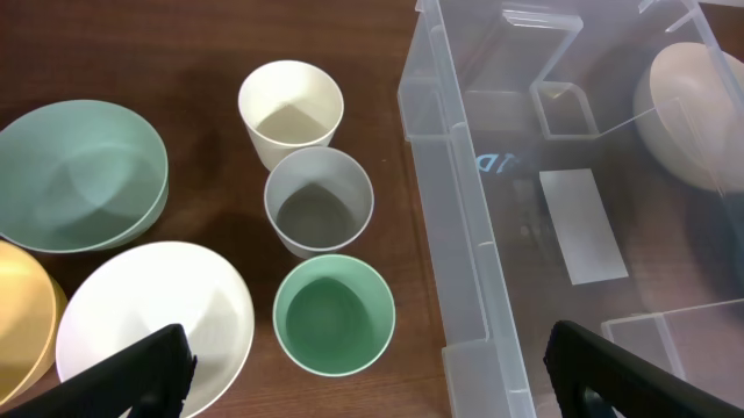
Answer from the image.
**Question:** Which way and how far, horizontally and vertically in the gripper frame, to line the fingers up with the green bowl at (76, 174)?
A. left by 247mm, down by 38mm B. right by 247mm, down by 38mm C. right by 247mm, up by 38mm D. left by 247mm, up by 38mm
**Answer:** A

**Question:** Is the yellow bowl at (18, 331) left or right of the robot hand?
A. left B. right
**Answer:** A

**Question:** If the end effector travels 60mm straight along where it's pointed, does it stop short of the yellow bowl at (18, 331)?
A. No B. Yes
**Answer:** B

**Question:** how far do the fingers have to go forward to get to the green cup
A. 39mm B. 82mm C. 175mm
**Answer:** C

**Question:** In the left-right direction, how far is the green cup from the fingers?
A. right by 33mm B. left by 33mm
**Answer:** B

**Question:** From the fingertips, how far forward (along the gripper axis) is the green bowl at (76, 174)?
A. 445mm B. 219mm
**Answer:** B

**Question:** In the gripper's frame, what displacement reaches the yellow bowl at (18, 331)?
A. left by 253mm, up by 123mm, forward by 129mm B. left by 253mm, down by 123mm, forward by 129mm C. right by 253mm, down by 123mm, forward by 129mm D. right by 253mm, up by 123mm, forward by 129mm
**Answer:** B

